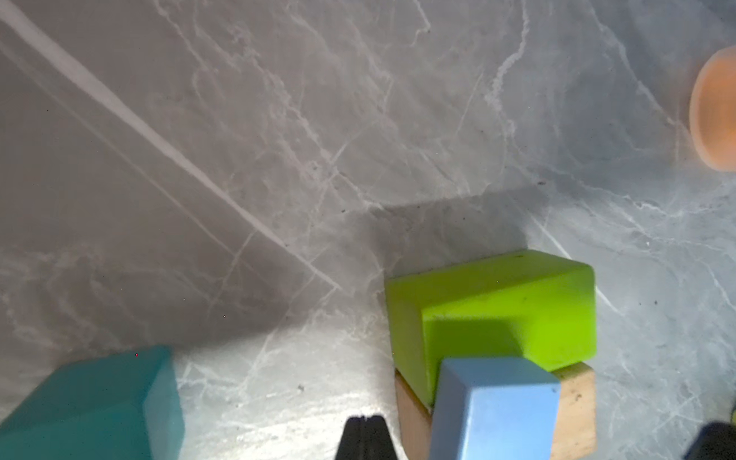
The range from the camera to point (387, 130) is 124mm.
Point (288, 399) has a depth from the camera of 126mm.
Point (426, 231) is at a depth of 133mm.
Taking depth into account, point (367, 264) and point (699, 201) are 160mm apart.
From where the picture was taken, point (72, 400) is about 87mm away.
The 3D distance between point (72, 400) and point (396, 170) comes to 104mm.
